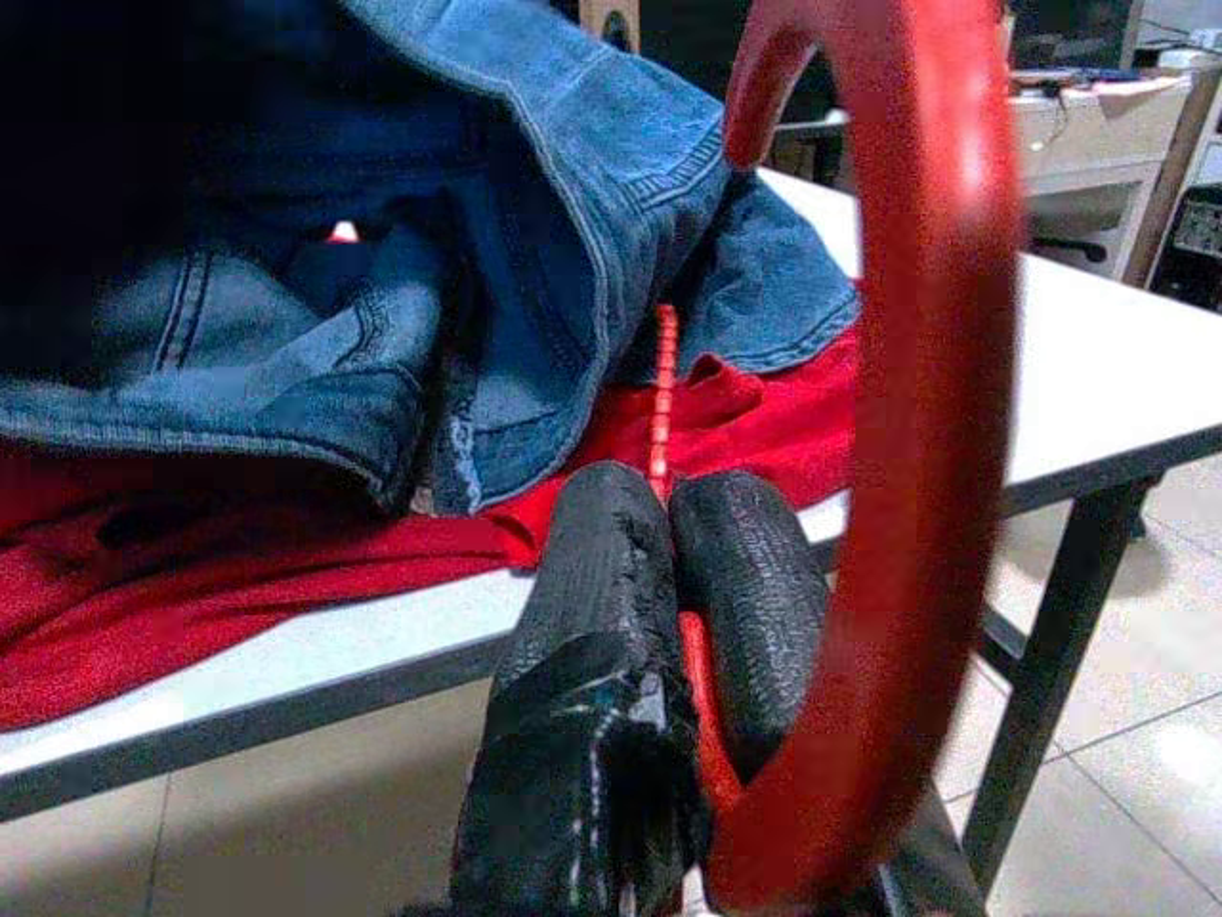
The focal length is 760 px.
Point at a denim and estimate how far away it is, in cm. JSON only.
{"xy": [554, 170], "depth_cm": 20.8}
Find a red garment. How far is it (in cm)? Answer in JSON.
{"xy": [138, 574], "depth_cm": 21.3}
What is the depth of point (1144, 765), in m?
0.942
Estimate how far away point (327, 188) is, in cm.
28.5
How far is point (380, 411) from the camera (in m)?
0.226
